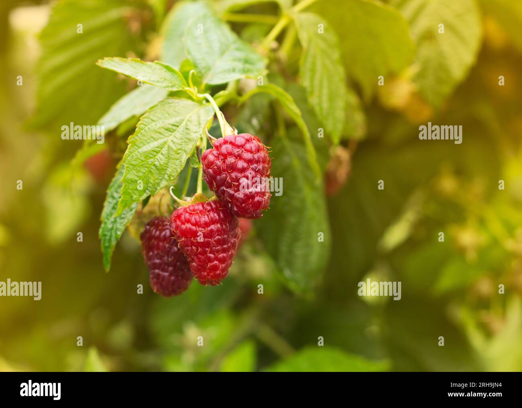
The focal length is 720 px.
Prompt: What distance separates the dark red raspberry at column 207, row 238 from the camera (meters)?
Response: 0.197 meters

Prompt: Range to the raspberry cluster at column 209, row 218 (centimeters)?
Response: 20.0 centimeters

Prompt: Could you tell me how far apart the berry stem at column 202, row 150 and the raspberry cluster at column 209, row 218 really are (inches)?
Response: 0.9 inches

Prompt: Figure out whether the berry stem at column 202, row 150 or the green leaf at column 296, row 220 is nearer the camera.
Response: The berry stem

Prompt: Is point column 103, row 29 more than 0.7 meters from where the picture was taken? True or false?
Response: False

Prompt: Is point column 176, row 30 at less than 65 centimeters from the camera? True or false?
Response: True

